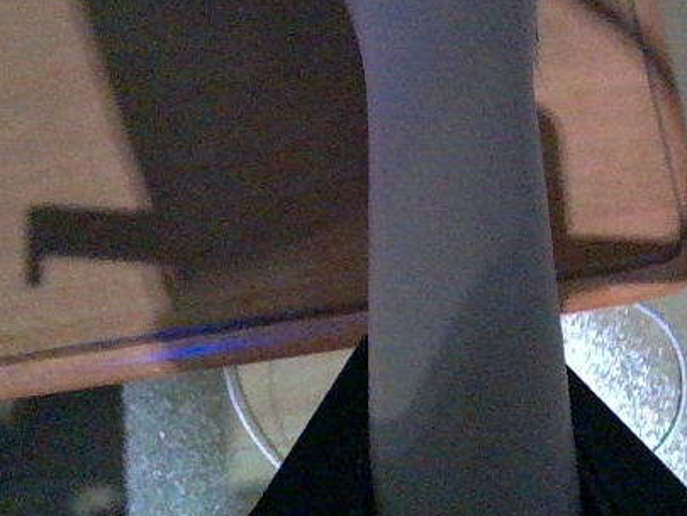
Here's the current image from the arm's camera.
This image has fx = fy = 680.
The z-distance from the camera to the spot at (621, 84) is 15.8 cm.
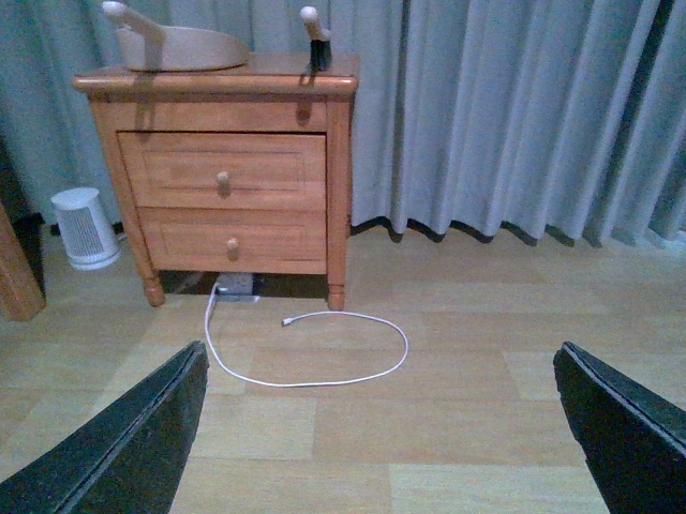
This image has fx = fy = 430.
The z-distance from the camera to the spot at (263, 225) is 84.2 cm.
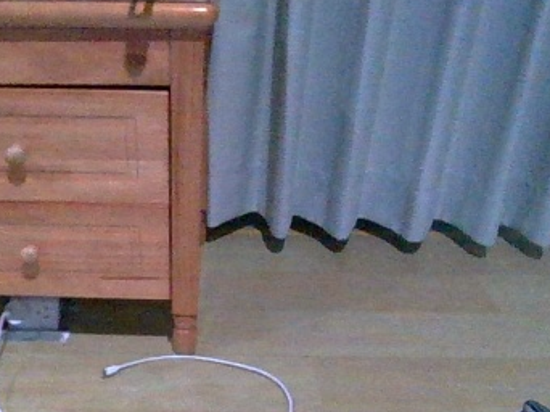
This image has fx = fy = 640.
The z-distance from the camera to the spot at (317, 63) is 105.2 cm.
